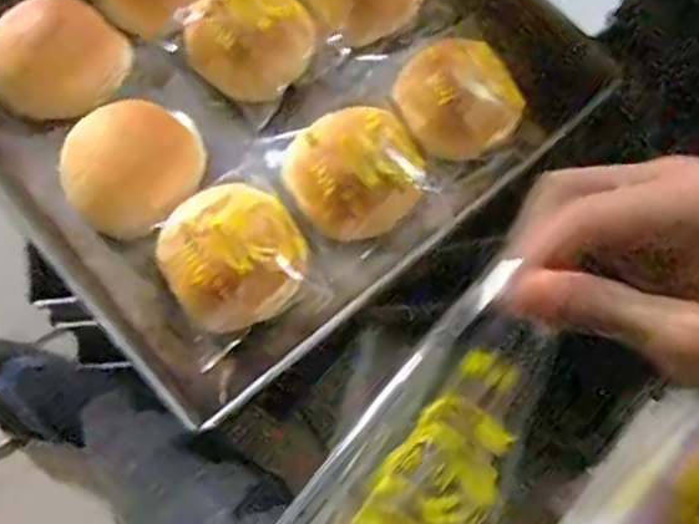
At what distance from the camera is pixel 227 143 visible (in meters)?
0.565

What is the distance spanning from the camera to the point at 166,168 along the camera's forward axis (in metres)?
0.526

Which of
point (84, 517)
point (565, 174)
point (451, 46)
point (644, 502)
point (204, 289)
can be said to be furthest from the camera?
point (84, 517)

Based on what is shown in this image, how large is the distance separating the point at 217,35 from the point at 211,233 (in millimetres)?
166

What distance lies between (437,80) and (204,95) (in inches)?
7.39

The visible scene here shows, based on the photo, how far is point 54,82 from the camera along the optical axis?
570 millimetres

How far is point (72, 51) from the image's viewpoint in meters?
0.572

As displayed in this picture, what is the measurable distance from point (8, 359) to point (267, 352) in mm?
419

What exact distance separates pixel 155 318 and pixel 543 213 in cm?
35.5

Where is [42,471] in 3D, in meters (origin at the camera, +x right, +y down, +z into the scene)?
(-0.344, 0.236, 0.799)

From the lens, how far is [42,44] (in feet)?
1.838

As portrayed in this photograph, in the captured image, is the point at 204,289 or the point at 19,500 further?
the point at 19,500

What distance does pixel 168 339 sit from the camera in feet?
1.731

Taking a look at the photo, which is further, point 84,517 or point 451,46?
point 84,517

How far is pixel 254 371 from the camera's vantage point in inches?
19.62

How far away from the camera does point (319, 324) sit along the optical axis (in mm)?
505

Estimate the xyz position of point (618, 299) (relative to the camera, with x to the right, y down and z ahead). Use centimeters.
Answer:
(9.5, 1.3, 24.3)

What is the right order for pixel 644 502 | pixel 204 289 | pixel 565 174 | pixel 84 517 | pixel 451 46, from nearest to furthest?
pixel 565 174
pixel 644 502
pixel 204 289
pixel 451 46
pixel 84 517

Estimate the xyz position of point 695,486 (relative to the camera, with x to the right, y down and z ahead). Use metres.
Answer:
(0.189, 0.122, 0.370)

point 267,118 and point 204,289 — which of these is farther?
point 267,118

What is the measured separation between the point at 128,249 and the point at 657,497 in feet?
1.289

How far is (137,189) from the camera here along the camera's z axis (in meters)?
0.516

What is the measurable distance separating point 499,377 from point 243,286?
26.1cm
